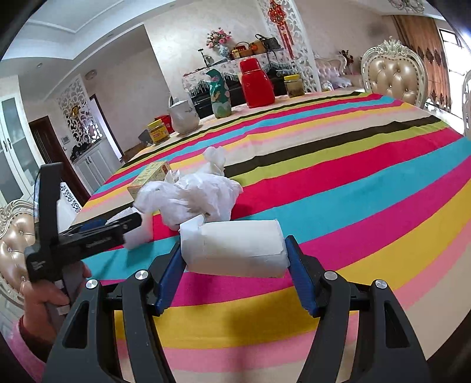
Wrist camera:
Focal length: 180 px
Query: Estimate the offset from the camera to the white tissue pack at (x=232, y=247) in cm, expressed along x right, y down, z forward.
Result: -0.2, 3.1, 10.4
